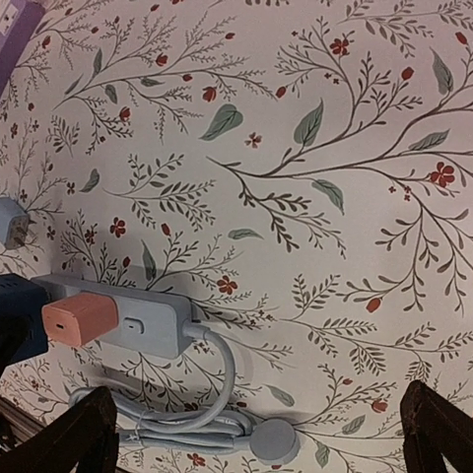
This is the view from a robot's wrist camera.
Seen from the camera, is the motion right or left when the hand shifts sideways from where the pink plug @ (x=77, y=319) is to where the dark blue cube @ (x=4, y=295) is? left
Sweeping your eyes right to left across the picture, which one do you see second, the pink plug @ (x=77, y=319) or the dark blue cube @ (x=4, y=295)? the dark blue cube
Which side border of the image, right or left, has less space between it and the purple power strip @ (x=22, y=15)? left
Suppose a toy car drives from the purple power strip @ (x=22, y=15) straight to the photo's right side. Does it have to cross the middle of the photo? yes
